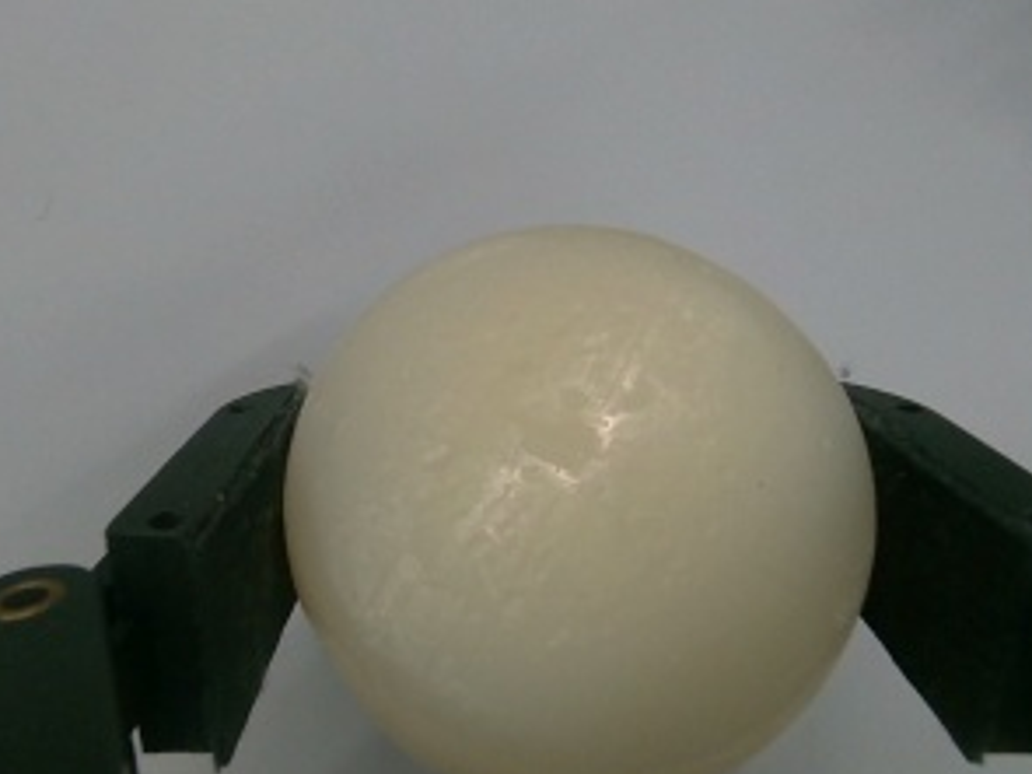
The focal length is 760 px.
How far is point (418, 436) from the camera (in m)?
0.07
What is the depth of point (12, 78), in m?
0.19
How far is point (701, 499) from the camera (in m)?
0.07
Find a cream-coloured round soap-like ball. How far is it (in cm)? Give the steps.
Position in the image: (582, 488)
Opposite edges: (371, 310), (784, 724)
Apparent size = √((784 - 371)² + (724 - 310)²) = 585 px
Real size ≈ 5.9 cm
Distance from the camera = focal length · real size / apparent size = 760 · 5.9 / 585 = 7.7 cm
